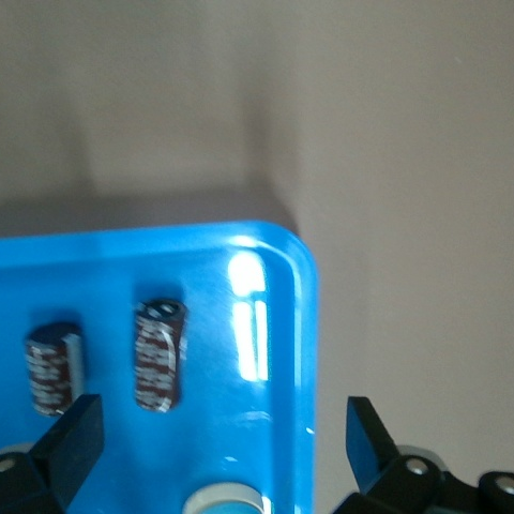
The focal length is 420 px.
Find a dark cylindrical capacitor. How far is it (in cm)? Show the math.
Location: (160, 318)
Edge pixels: (155, 410), (161, 299)
Size in pixels = √((161 - 155)² + (410 - 299)²) = 111 px
Real size ≈ 6.5 cm
Distance from the camera = focal length × real size / size in pixels = 420 × 6.5 / 111 = 24.6 cm
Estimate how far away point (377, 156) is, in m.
0.236
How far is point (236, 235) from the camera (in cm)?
20.9
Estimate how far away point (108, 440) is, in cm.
28.2
